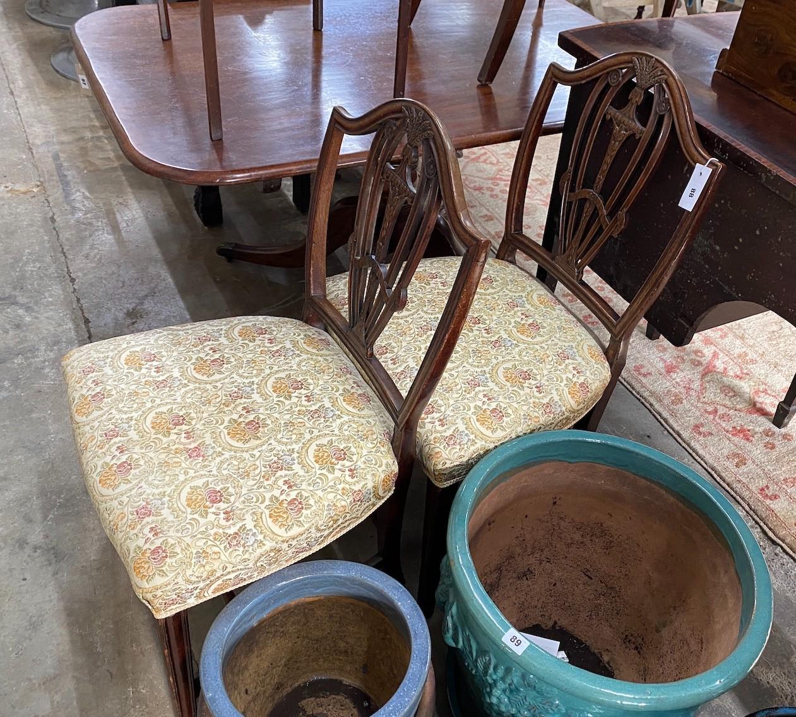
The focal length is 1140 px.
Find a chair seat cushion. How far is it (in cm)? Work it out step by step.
Location: (223, 450)
Edge pixels: (80, 460), (391, 436)
Span in the image = √((391 - 80)² + (460 - 436)²) = 312 px
Actual span ≈ 40.6 cm
Distance = focal length × actual span / span in the image = 1140 × 40.6 / 312 = 148.3 cm
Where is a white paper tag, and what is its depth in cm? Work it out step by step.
Location: (695, 187)
Edge pixels: (683, 208), (704, 165)
Span in the image = √((704 - 683)² + (208 - 165)²) = 48 px
Actual span ≈ 6.5 cm
Distance = focal length × actual span / span in the image = 1140 × 6.5 / 48 = 154.4 cm
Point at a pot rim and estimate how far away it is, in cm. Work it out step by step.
Location: (582, 677)
Edge pixels: (458, 491), (759, 656)
Span in the image = √((759 - 458)² + (656 - 491)²) = 343 px
Actual span ≈ 40.8 cm
Distance = focal length × actual span / span in the image = 1140 × 40.8 / 343 = 135.6 cm
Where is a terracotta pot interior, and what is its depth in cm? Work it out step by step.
Location: (609, 569)
Edge pixels: (480, 504), (738, 636)
Span in the image = √((738 - 480)² + (636 - 504)²) = 290 px
Actual span ≈ 41.4 cm
Distance = focal length × actual span / span in the image = 1140 × 41.4 / 290 = 162.7 cm
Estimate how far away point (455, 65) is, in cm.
224.3
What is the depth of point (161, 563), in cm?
136.9
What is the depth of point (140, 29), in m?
2.19
